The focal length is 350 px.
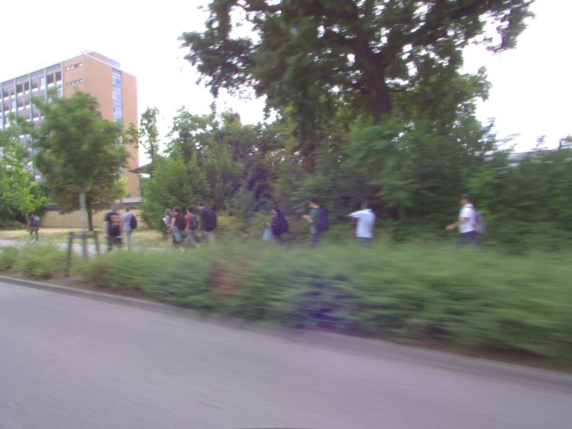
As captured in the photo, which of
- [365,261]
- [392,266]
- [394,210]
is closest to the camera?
[392,266]

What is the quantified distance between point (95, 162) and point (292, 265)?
5832 millimetres

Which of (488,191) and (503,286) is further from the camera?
(488,191)

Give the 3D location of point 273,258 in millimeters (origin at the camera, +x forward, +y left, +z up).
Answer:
(5888, 216, -717)

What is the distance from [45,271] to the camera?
846cm

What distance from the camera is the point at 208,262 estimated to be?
19.2 feet

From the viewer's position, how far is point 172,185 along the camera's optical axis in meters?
18.9

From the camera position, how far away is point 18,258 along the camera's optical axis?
9685mm

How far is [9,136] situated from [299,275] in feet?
156

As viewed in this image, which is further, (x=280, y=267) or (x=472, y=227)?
(x=472, y=227)

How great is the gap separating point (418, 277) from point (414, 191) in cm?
653

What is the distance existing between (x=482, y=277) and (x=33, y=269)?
10022 millimetres

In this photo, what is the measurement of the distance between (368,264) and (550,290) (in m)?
1.96

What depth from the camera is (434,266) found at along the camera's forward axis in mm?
4107

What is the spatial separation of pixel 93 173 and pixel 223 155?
1689 centimetres

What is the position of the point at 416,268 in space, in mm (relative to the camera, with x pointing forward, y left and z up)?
(4298, -1571, -627)

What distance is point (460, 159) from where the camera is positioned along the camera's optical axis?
1129 centimetres

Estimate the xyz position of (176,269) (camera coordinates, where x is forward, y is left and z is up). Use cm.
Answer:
(580, 183, -89)

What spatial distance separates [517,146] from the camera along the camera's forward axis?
33.8ft

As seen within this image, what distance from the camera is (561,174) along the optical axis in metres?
9.19

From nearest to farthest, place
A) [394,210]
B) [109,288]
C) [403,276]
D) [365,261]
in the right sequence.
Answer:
[403,276]
[365,261]
[109,288]
[394,210]

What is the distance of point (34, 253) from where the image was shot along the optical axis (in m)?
9.45
